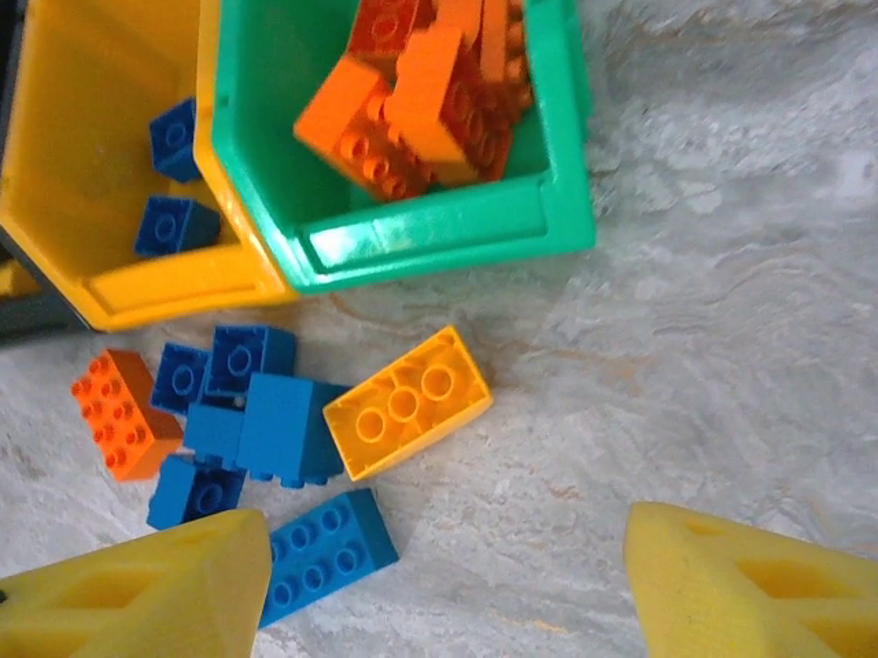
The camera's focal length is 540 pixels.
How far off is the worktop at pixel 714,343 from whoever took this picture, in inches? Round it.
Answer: 7 in.
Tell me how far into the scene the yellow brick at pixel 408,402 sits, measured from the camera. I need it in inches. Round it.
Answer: 8 in.
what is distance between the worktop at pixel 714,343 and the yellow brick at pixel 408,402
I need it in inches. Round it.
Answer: 4 in.
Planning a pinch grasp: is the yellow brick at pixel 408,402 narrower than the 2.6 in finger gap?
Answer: Yep.
